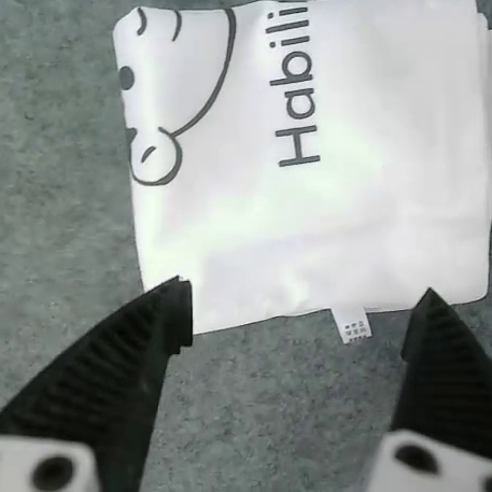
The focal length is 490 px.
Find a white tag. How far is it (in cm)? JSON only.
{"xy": [352, 324], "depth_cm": 22.6}
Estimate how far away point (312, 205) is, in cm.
21.9
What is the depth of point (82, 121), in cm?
23.3
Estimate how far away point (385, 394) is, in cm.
25.8
